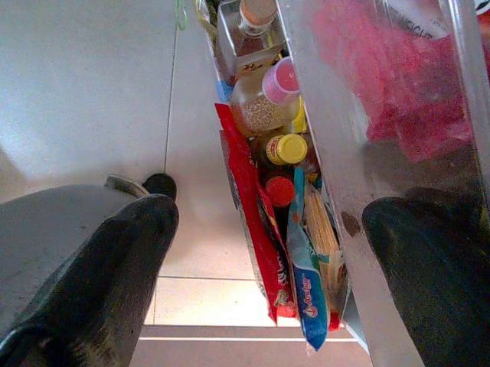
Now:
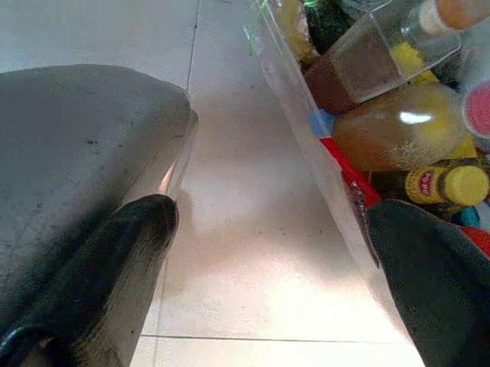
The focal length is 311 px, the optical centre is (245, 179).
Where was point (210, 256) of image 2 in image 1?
[194, 203]
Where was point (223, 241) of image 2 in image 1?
[204, 191]
